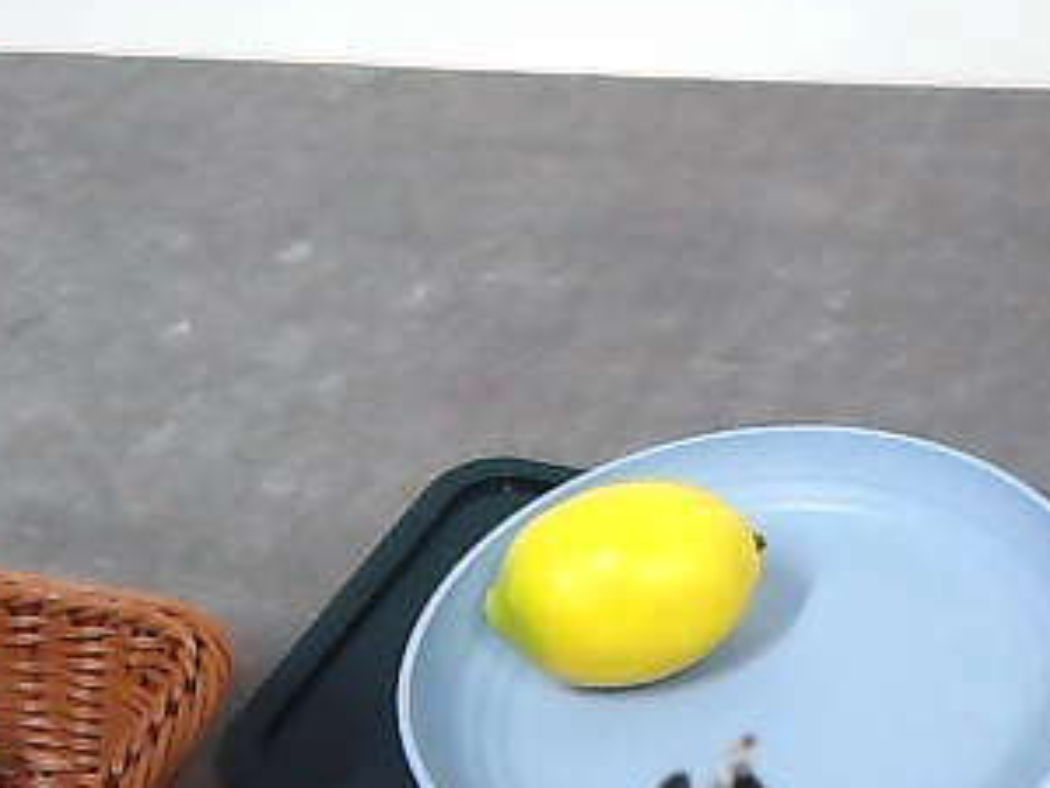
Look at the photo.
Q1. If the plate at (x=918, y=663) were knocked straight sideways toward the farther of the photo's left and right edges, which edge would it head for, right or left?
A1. left

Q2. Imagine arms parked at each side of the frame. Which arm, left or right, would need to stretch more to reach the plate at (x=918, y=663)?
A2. left

